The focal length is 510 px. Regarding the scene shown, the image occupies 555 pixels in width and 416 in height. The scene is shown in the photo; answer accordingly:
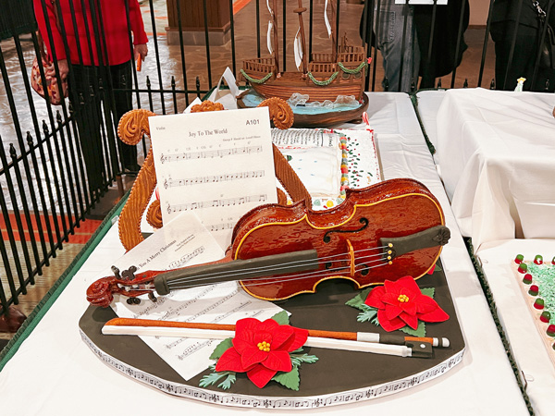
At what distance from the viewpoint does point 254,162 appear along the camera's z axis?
1035 millimetres

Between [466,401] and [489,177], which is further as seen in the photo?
[489,177]

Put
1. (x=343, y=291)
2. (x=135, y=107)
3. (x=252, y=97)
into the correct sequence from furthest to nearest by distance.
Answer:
(x=135, y=107) > (x=252, y=97) > (x=343, y=291)

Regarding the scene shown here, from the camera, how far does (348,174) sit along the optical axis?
5.20 ft

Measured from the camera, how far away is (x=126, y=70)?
8.06 feet

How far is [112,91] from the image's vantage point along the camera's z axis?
228 cm

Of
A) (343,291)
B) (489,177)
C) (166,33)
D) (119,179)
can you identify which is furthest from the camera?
(166,33)

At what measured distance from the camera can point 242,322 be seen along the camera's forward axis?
0.87 meters

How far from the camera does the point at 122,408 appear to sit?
81 cm

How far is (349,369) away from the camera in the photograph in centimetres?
83

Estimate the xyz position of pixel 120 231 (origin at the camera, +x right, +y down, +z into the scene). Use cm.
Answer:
(-33, 5, 106)

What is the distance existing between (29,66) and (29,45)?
796mm

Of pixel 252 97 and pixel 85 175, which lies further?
pixel 85 175

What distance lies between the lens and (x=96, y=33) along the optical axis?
213 cm

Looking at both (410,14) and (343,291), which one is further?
(410,14)

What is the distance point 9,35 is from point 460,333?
160 cm

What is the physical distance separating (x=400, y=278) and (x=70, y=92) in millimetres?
1837

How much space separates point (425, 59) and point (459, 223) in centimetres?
144

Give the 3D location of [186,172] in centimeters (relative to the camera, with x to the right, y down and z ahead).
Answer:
(-18, -7, 101)

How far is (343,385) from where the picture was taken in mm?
803

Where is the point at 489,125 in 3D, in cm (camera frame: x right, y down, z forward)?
(60, -24, 144)

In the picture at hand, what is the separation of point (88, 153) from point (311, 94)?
113 cm

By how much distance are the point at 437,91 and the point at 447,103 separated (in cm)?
64
